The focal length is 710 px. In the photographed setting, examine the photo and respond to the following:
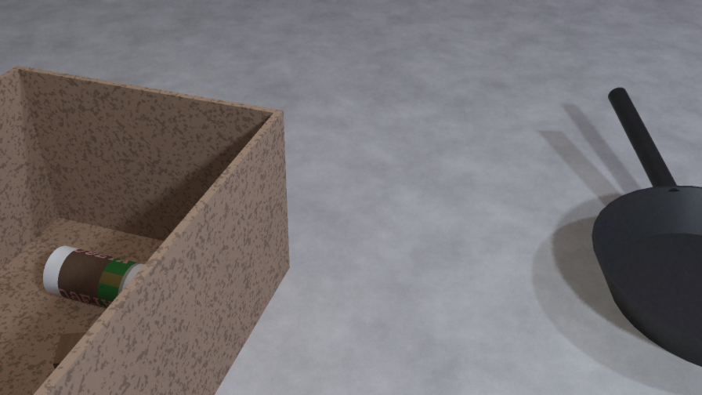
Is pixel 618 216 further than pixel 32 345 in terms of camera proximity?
Yes

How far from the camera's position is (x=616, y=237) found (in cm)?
70.4

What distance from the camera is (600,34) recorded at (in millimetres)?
1181

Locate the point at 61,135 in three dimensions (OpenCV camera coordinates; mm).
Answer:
(-273, -59, 671)

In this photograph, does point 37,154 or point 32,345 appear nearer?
point 32,345

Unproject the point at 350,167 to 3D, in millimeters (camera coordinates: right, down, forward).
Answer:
(0, -35, 832)

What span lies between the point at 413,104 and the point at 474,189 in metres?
0.208

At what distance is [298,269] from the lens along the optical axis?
683 mm

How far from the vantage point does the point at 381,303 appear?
646 millimetres

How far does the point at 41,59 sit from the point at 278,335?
68.3 cm

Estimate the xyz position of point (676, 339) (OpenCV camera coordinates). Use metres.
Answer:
(0.263, 0.115, 0.575)

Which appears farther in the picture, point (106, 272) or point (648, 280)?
point (648, 280)

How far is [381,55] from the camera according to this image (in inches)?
43.10

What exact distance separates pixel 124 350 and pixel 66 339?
0.175m

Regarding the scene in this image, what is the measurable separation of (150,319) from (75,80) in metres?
0.290

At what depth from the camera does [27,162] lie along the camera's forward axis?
0.676 meters

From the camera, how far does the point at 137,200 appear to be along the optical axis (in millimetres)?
688

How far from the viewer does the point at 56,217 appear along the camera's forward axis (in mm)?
734

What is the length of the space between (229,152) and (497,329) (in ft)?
0.921

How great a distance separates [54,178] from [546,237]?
0.500 meters

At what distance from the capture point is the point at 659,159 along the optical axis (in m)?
0.760
